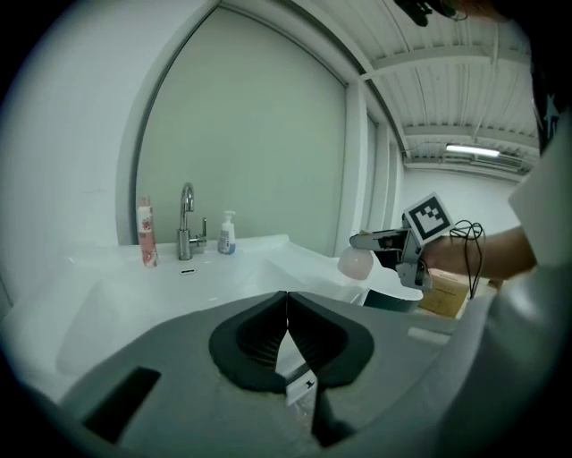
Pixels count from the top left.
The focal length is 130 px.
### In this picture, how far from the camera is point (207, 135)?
51.2 cm

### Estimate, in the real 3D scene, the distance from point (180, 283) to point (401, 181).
402.5 cm

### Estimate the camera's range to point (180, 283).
35.3 cm

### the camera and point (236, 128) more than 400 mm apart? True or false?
true

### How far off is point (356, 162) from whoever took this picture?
117.5 cm

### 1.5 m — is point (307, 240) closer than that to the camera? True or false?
true

